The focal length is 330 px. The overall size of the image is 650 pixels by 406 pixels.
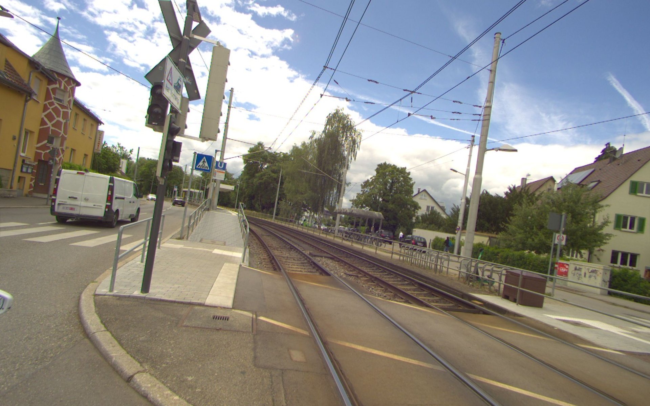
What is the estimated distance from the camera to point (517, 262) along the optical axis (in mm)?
24549

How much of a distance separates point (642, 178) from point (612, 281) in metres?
15.1

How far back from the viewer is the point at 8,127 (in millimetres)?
18775

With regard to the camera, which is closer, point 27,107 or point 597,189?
point 27,107

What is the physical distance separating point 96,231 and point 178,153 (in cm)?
891

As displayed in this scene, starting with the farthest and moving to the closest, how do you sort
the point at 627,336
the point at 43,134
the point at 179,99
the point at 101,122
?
the point at 101,122, the point at 43,134, the point at 627,336, the point at 179,99

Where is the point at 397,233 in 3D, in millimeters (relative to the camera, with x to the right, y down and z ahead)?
(11223, 3256, 52538)

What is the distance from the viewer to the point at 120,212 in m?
13.4

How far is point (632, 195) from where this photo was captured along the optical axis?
89.4ft

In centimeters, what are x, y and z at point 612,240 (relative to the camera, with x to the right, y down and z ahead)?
(2337, 221, 2733)

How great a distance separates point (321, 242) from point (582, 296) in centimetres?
1537

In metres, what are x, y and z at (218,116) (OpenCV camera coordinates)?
(-1.62, -1.39, 5.03)

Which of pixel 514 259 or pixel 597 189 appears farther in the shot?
pixel 597 189

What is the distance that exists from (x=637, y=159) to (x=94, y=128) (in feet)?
176

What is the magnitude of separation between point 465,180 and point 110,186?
28.9 metres

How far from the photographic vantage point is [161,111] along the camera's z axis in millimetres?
4592

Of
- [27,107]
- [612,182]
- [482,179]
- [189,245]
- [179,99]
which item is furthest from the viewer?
[612,182]

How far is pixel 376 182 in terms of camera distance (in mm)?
57041

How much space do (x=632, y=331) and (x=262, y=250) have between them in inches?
484

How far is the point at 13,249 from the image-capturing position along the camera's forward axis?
696 centimetres

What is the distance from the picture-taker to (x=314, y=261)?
12388 mm

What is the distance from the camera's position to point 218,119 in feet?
16.5

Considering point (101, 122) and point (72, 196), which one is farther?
point (101, 122)
